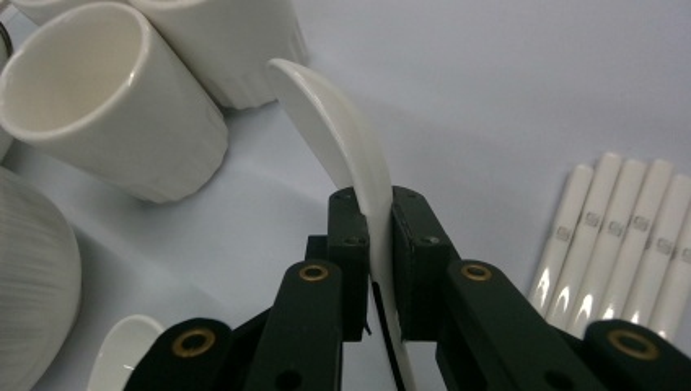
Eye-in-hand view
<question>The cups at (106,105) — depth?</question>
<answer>116 millimeters.</answer>
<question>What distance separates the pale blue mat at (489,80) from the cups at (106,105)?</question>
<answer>162 millimeters.</answer>
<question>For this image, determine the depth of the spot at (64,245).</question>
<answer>138 millimeters.</answer>
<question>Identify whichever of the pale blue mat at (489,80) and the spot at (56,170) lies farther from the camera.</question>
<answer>The spot at (56,170).</answer>
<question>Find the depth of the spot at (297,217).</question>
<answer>163 millimeters.</answer>
